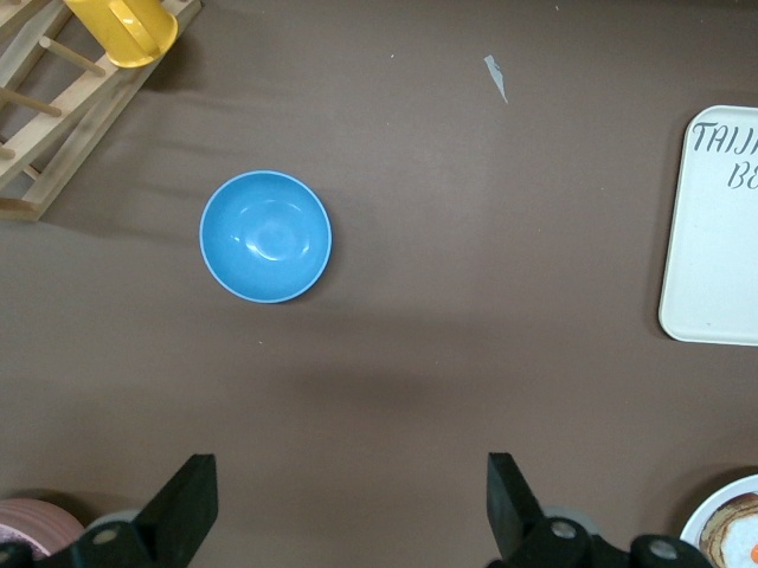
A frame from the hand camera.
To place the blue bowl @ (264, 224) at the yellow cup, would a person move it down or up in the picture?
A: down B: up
B

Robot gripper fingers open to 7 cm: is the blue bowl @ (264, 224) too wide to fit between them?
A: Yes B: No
A

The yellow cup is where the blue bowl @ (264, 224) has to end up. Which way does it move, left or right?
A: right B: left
B

